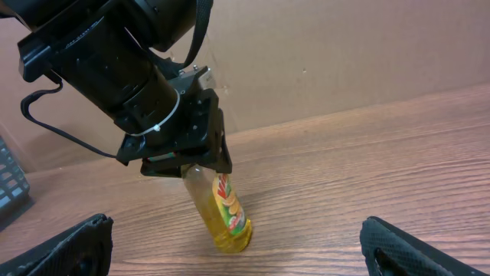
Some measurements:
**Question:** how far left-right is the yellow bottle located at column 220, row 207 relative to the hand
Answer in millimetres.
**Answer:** 26 mm to the left

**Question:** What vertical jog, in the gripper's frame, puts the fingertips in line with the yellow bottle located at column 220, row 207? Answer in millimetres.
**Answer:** 123 mm down

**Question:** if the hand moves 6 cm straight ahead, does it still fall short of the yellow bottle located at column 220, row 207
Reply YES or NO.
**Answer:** YES

